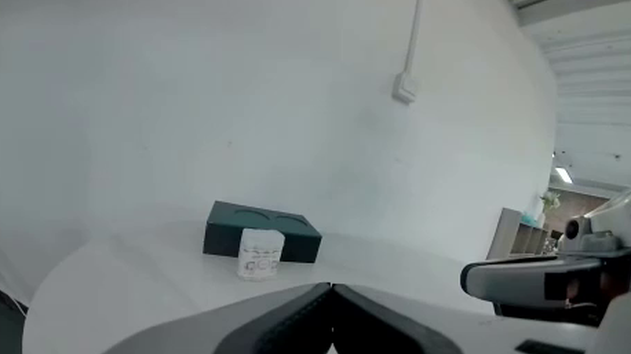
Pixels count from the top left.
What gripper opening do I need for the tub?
0.07 meters

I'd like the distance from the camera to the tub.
0.32 meters

